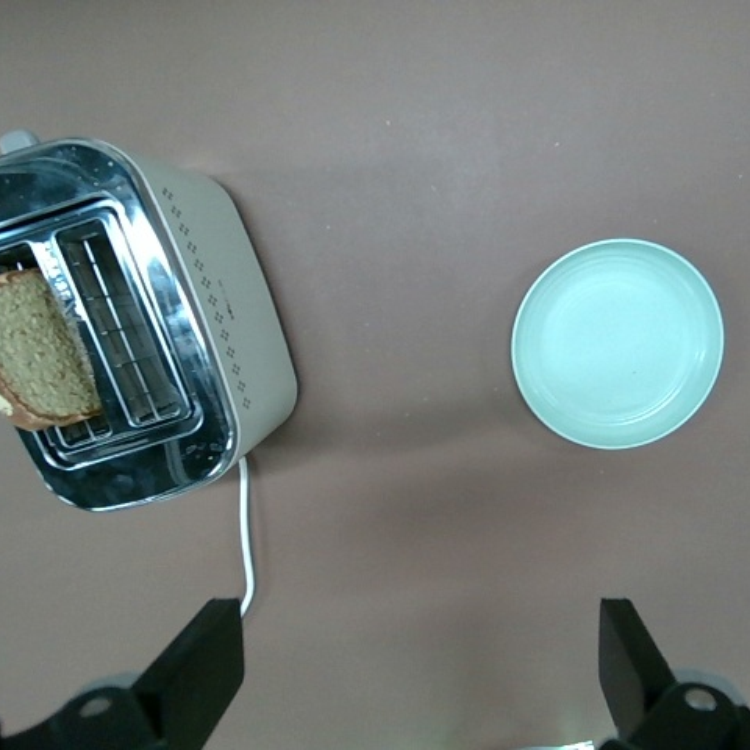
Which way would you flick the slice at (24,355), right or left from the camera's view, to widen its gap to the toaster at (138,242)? Left.
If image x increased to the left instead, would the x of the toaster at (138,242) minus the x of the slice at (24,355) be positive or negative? Negative.
